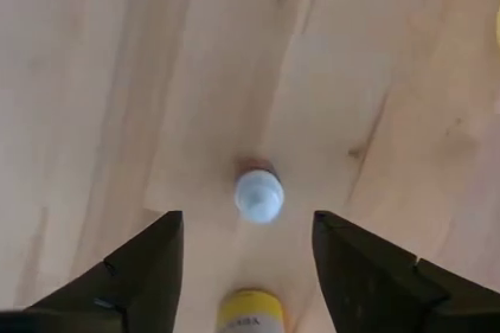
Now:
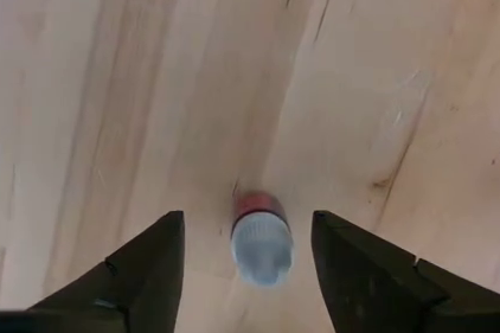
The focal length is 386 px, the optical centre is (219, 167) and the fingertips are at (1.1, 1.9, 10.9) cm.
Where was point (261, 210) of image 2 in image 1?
[259, 168]
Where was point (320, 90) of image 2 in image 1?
[308, 74]
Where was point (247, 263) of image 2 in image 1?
[247, 206]
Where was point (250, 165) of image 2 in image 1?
[250, 137]
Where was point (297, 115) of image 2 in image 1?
[290, 95]
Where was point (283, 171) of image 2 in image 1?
[278, 140]
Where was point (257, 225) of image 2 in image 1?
[256, 180]
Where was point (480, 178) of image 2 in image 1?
[436, 147]
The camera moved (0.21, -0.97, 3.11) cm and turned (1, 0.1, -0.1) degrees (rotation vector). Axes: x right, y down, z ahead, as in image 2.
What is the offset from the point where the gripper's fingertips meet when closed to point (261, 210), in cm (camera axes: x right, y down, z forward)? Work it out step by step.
In image 1: (259, 168)
Lens distortion: small
Without the rotation = (259, 168) rotated by (-1, -0.1, 0.1) degrees = (258, 175)
Parallax in y = 175 - 210 = -35 px
Pixels from centre = 175 - 167 = 8 px
Depth = (focal length · move down - pixels from centre · move ahead) / parallax = (386 · (-0.97) - 8 · 3.11) / (-35) = (-374.42 - 24.88) / (-35) = -399.3 / (-35) = 11.4 cm
Right of the camera = (x - centre x) · depth / focal length = (261 - 219) · 11.4 / 386 = 1.2 cm
Down from the camera = (y - centre y) · depth / focal length = (210 - 167) · 11.4 / 386 = 1.3 cm
From the fingertips = (right, down, depth) - fingertips = (1.2, 1.3, 11.4) - (1.1, 1.9, 10.9) = (0.1, -0.6, 0.5) cm
Would the fingertips close on that exact spot? maybe
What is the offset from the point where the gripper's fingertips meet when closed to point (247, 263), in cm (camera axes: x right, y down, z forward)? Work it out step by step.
In image 1: (247, 206)
Lens distortion: small
Without the rotation = (247, 206) rotated by (-1, -0.1, 0.1) degrees = (246, 213)
Parallax in y = 213 - 263 = -50 px
Pixels from centre = 213 - 167 = 46 px
Depth = (focal length · move down - pixels from centre · move ahead) / parallax = (386 · (-0.97) - 46 · 3.11) / (-50) = (-374.42 - 143.06) / (-50) = -517.48 / (-50) = 10.3 cm
Right of the camera = (x - centre x) · depth / focal length = (247 - 219) · 10.3 / 386 = 0.7 cm
Down from the camera = (y - centre y) · depth / focal length = (263 - 167) · 10.3 / 386 = 2.6 cm
From the fingertips = (right, down, depth) - fingertips = (0.7, 2.6, 10.3) - (1.1, 1.9, 10.9) = (-0.4, 0.7, -0.6) cm
Would the fingertips close on that exact spot? yes
